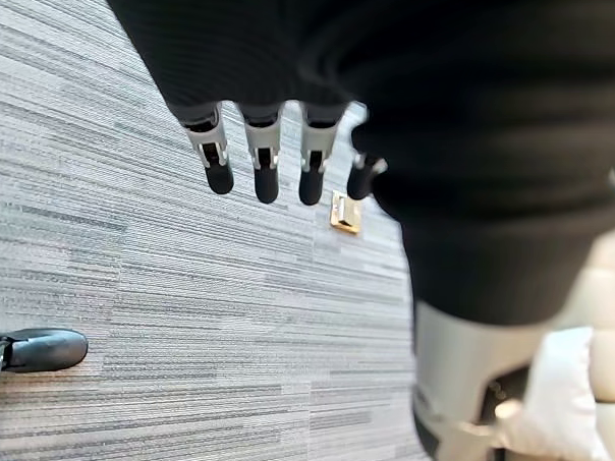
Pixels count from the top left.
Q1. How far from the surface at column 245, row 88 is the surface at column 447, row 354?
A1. Around 8.5 centimetres

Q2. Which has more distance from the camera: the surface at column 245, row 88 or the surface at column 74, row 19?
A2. The surface at column 74, row 19

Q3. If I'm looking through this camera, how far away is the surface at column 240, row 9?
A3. Around 6.4 centimetres

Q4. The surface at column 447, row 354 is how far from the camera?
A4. Around 6.7 centimetres

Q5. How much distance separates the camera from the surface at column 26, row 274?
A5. Around 51.3 centimetres

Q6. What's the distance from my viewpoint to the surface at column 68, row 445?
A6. Around 49.4 centimetres

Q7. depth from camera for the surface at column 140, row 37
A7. Around 7.9 centimetres

